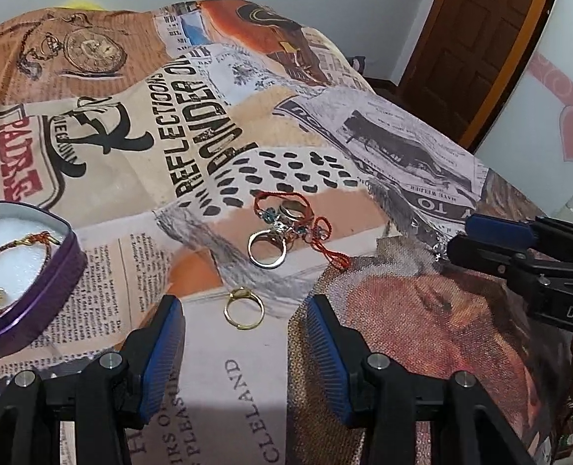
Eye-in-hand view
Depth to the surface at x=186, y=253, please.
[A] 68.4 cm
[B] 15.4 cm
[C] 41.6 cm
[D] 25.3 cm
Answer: B
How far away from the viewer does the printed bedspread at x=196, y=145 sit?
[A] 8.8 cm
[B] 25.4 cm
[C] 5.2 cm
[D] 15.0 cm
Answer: B
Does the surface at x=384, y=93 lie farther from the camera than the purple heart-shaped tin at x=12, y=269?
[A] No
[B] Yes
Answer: B
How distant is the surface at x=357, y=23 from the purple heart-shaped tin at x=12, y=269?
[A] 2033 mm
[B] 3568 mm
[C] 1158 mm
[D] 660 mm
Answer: A
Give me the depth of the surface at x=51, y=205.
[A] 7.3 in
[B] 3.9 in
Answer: A
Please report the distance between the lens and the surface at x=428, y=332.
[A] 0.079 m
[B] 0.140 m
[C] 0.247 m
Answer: B
